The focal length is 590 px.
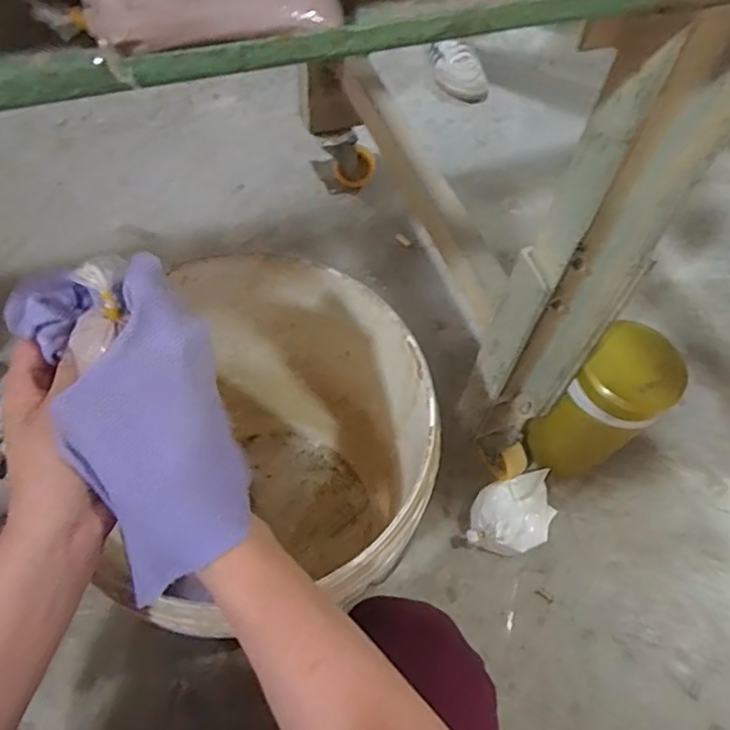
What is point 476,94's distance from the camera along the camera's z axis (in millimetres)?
1248

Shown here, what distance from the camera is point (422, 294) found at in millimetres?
979

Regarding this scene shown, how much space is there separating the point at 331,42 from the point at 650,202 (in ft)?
1.18

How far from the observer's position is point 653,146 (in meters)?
0.44

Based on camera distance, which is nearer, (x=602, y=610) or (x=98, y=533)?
(x=98, y=533)

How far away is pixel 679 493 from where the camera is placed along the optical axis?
0.82 meters

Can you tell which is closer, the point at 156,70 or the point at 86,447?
the point at 156,70

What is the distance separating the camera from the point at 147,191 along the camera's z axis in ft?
3.35

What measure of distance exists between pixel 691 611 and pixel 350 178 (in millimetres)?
849

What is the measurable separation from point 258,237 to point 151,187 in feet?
0.67

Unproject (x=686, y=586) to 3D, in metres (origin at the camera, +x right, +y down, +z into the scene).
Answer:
(0.412, 0.284, 0.753)

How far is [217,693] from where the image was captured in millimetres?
646

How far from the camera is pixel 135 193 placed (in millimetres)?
1018

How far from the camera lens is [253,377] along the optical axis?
0.69 m

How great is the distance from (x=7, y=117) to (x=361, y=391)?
824mm

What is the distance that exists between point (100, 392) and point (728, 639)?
31.86 inches

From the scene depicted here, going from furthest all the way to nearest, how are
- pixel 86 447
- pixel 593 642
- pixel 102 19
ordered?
pixel 593 642
pixel 86 447
pixel 102 19

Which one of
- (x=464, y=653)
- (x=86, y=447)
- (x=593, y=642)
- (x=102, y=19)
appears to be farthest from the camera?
(x=593, y=642)

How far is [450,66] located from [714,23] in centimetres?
99.3

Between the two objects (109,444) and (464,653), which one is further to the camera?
(464,653)

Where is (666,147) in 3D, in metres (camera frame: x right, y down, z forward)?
(0.229, -0.165, 0.445)

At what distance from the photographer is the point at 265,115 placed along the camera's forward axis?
1.14 m

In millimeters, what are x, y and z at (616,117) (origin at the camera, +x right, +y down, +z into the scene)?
(160, -157, 372)
